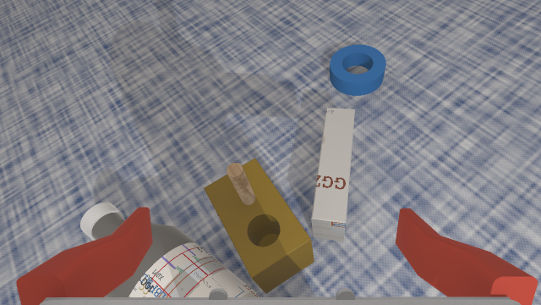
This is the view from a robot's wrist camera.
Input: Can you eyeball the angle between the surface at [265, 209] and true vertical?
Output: 88°
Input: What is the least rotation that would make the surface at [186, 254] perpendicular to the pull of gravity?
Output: 45°
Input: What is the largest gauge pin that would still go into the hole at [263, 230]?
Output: 2.3 cm
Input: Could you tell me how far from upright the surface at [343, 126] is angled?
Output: 90°
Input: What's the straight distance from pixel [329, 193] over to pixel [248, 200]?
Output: 6.2 cm
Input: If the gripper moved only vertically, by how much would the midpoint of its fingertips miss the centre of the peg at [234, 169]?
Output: 5.9 cm
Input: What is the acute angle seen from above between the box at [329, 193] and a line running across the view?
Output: 79°
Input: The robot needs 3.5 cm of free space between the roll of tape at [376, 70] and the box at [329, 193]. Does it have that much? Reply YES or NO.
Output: YES
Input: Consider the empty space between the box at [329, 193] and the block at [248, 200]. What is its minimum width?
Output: 1.1 cm
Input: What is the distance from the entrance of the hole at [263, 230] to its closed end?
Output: 4.3 cm
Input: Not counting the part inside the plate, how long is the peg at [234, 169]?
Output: 4.3 cm
